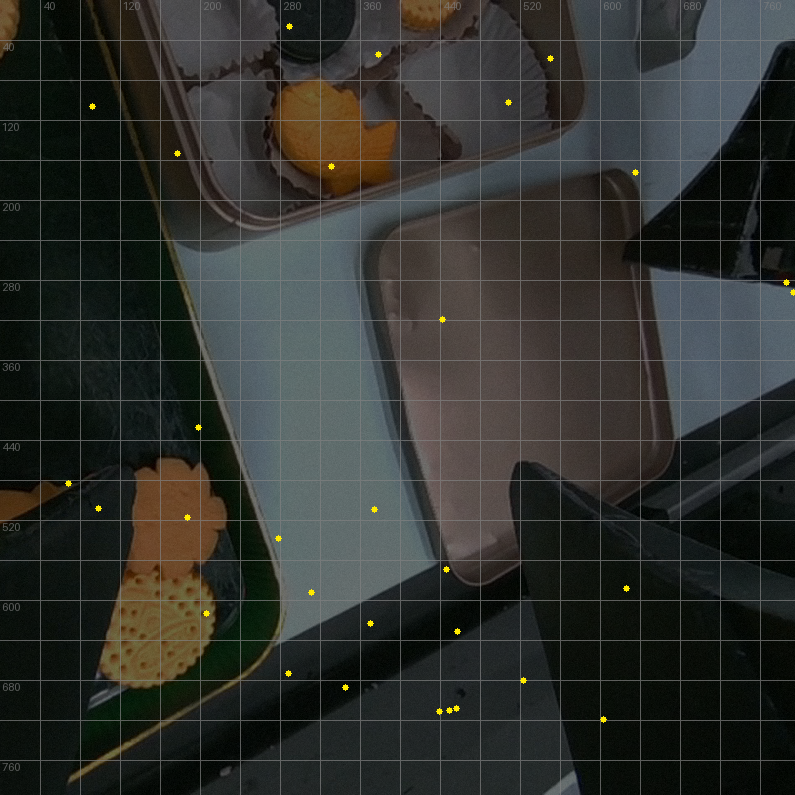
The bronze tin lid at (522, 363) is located 23 cm from the end effector's fingertips.
